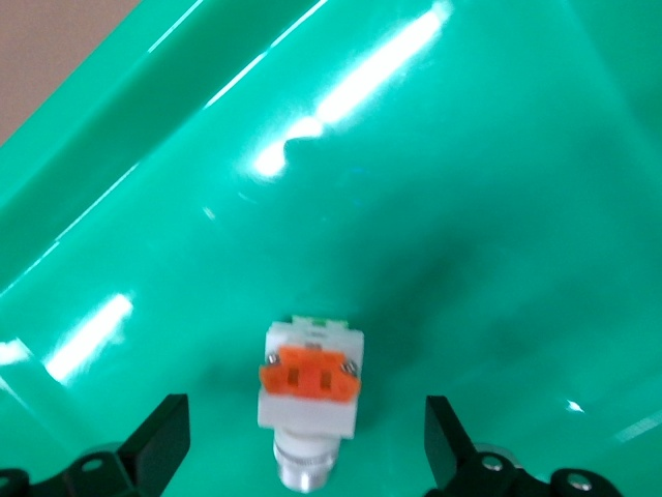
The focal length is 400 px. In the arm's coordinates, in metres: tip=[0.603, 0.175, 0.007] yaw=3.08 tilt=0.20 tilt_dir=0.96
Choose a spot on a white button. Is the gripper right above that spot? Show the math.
White button: at (308, 388)
Where the gripper would land: (309, 404)
Offset right in the picture ≈ 0.004 m
Offset up in the picture ≈ 0.021 m
Picture right, in the arm's axes = (cos(yaw), sin(yaw)) = (cos(3.08), sin(3.08)) = (-0.998, 0.062)
Picture up, in the arm's axes = (-sin(yaw), cos(yaw)) = (-0.062, -0.998)
Move = offset right × picture right + offset up × picture up = 0.004 × (-0.998, 0.062) + 0.021 × (-0.062, -0.998) = (-0.005, -0.021) m
Goal = tip + move = (0.603, 0.175) + (-0.005, -0.021) = (0.598, 0.154) m
Distance to move = √((-0.005)² + (-0.021)²) = 0.022 m
Lined up (within 0.02 m)? 0.022 ≥ 0.02, so no
